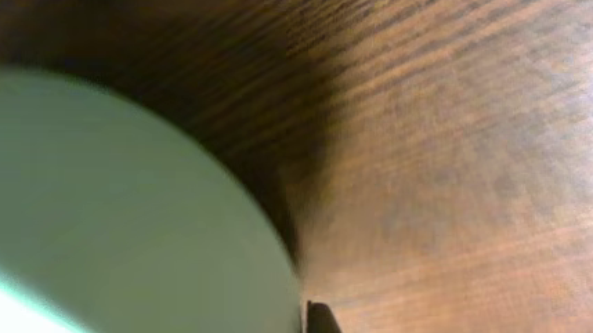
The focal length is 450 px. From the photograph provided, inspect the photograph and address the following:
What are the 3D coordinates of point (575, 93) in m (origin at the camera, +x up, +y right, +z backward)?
(0.012, 0.044, -0.072)

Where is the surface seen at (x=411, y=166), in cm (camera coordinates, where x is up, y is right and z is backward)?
(0.0, 2.1, -8.5)

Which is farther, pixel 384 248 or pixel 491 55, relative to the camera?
pixel 384 248

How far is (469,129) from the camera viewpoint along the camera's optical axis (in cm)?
7.9

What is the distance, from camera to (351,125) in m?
0.08

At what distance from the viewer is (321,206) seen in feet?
0.31

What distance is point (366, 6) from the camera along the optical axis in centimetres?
7.2

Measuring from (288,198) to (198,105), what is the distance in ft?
0.09

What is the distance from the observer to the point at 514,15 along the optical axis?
0.223 ft

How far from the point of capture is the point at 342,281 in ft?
0.34

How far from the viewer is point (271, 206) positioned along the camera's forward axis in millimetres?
97

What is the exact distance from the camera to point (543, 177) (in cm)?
8.0

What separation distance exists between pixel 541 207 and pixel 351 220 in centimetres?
3.5

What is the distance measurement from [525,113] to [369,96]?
0.085 feet

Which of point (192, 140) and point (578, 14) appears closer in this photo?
point (578, 14)

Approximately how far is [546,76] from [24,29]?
9.6 centimetres

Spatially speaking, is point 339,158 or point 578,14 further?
point 339,158

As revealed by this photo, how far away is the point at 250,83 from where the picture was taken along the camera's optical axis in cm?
8.3

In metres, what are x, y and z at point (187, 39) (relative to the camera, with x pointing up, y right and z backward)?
(0.023, -0.020, -0.081)

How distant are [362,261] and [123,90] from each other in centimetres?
6.2
